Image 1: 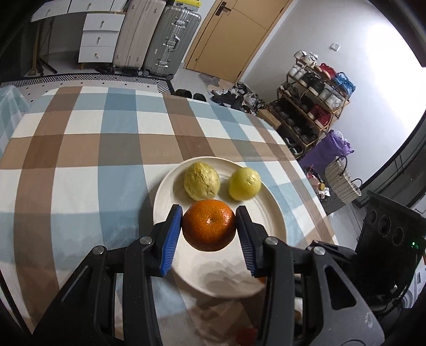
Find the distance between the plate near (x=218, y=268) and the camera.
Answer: 0.168 m
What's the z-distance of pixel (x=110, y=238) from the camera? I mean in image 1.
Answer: 0.139 m
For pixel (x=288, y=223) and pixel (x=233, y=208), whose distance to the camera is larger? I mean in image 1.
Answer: pixel (x=288, y=223)
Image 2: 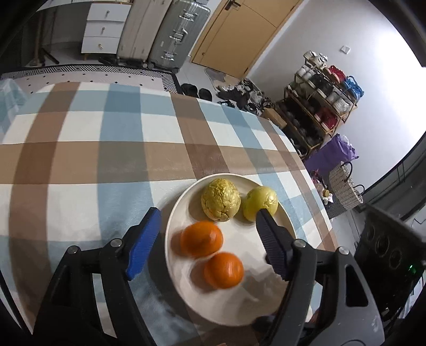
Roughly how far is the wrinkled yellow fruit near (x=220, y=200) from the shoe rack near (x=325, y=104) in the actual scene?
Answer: 1.603 m
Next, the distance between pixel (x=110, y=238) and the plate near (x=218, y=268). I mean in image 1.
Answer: 0.128 m
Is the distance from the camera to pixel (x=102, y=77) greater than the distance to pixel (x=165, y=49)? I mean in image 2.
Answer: nope
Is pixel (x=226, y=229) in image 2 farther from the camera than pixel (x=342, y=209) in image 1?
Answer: nope
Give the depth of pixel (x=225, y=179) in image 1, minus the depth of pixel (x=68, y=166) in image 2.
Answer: 0.120 m
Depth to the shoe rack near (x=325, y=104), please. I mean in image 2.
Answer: 1.172 m
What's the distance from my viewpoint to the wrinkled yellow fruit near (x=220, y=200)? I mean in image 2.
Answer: 0.167 m
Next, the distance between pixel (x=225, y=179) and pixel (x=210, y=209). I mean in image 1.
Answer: 0.148 m
